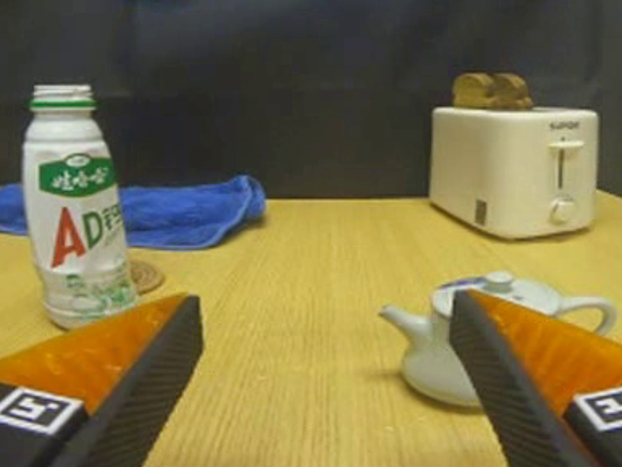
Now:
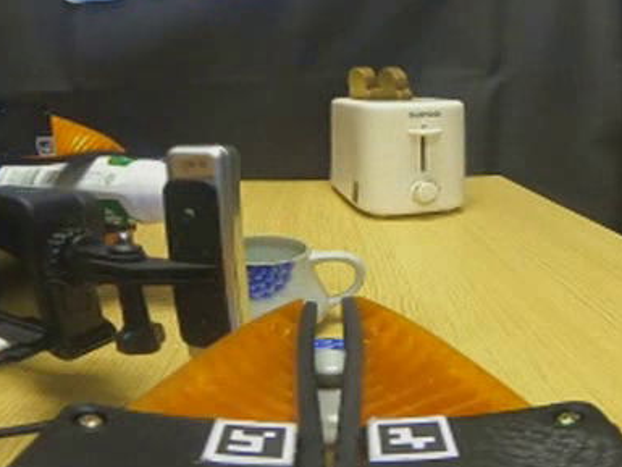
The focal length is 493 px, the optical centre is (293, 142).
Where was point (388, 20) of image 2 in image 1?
[482, 23]
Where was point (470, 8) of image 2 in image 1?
[565, 12]
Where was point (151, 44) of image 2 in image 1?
[226, 44]
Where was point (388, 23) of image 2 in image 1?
[482, 26]
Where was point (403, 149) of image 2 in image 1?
[541, 164]
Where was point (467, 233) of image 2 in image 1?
[610, 253]
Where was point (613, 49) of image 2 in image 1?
out of view
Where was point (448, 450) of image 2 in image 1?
on the gripper
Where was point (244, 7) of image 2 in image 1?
[331, 5]
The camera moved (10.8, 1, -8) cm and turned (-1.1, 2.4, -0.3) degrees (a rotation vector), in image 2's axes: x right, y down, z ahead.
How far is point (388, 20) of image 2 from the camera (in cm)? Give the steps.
In image 1: (482, 23)
Lens distortion: too large to triangulate
Depth: about 73.0 cm
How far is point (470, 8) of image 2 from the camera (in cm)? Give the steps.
In image 1: (565, 12)
Lens distortion: too large to triangulate
Depth: about 73.1 cm
